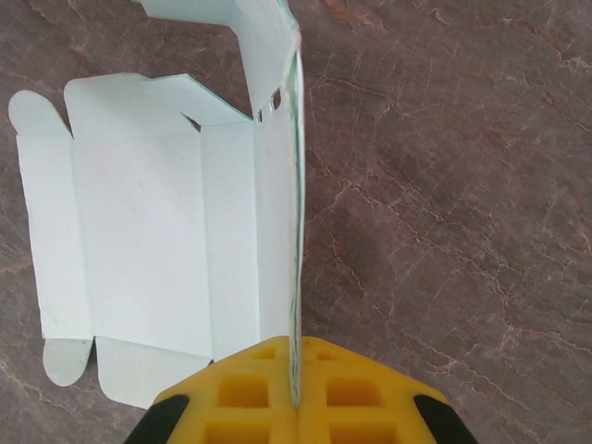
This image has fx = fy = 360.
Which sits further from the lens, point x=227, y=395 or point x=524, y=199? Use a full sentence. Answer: As for point x=524, y=199 and point x=227, y=395, the farther away is point x=524, y=199.
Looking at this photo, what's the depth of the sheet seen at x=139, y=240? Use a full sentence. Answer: The estimated depth of the sheet seen at x=139, y=240 from the camera is 0.240 m.
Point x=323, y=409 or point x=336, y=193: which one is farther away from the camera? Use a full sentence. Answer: Of the pair point x=323, y=409 and point x=336, y=193, the one farther out is point x=336, y=193.
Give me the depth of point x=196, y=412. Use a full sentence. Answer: Relative to the camera, point x=196, y=412 sits at a depth of 0.059 m.
